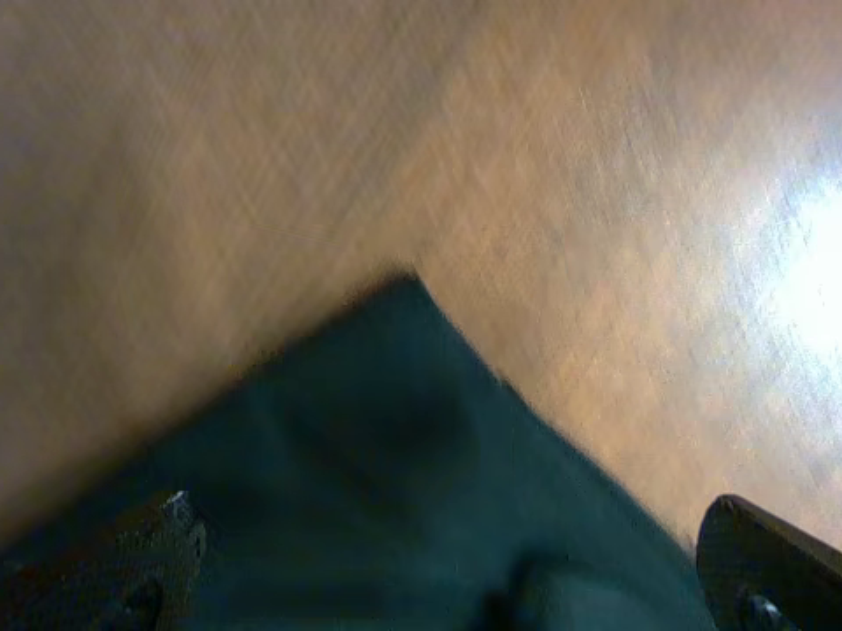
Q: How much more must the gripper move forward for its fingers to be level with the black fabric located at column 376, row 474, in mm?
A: It's 74 mm.
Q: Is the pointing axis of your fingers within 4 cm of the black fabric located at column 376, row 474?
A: No.
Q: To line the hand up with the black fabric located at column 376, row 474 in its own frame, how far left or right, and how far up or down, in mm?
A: You'd move 23 mm to the left and 52 mm down.
